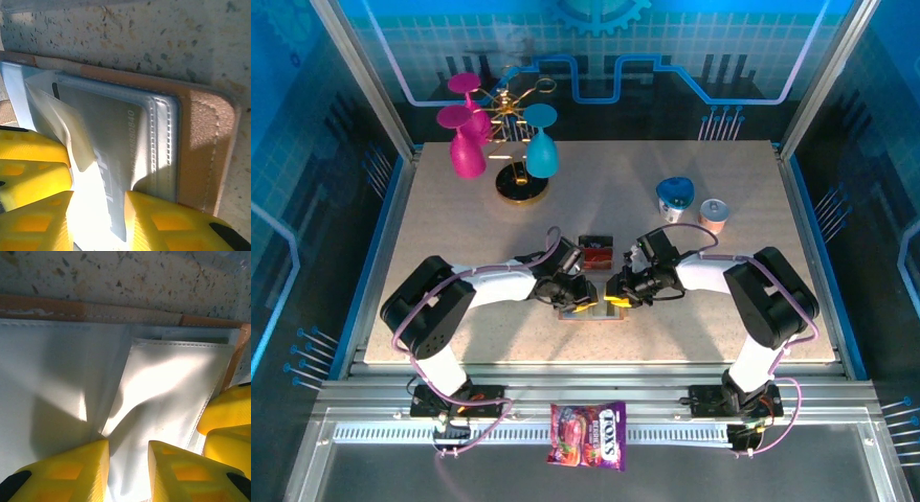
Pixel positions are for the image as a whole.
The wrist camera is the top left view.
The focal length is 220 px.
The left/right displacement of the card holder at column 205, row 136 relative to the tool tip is 30 millimetres right.
